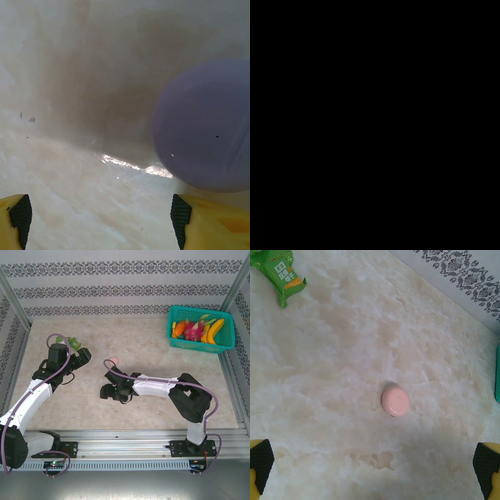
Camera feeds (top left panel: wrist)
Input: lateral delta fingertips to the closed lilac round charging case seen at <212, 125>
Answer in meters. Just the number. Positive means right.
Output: 0.046
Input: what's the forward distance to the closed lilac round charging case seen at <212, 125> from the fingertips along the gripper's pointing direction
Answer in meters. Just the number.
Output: 0.007
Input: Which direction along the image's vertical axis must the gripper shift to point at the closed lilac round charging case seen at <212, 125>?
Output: up
